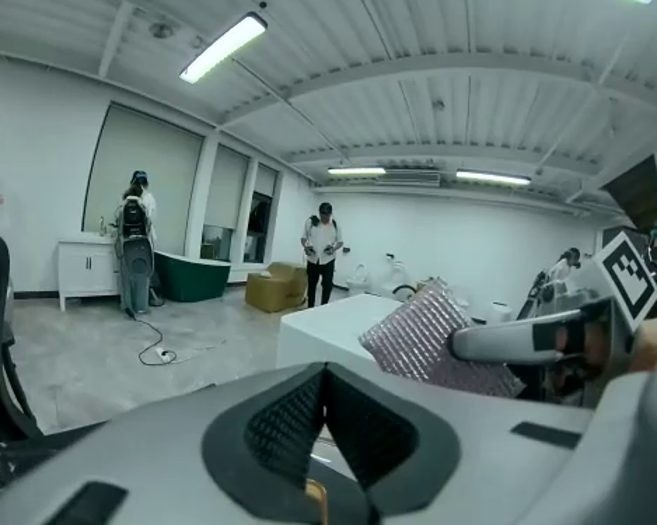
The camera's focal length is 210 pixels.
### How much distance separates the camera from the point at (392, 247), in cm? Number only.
459.0

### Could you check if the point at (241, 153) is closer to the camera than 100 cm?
No

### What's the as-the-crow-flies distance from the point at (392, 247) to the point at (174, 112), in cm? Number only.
475.4

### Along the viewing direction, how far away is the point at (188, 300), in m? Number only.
2.539

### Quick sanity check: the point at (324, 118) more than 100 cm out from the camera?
Yes

